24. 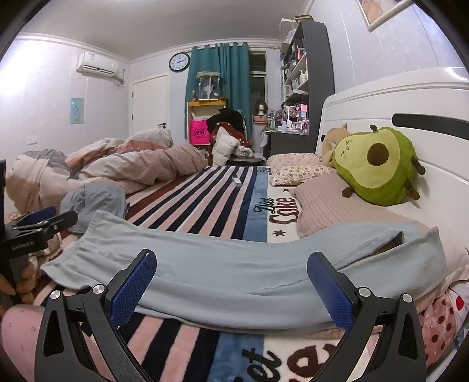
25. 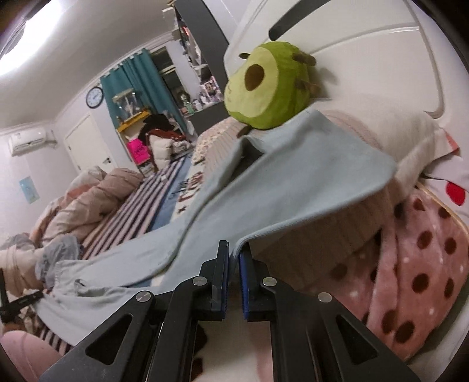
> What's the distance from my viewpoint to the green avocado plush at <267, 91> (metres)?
0.39
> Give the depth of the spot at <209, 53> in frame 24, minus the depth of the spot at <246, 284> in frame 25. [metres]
2.29
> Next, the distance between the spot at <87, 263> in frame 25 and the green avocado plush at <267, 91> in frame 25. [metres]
0.76
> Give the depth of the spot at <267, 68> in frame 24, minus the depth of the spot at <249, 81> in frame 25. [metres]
2.02
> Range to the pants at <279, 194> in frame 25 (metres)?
0.16
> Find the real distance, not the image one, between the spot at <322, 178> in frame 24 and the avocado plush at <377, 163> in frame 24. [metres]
0.26
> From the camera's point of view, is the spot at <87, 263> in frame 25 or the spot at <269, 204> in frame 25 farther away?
spot at <87, 263> in frame 25
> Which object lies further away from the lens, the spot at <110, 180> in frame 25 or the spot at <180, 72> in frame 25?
spot at <180, 72> in frame 25
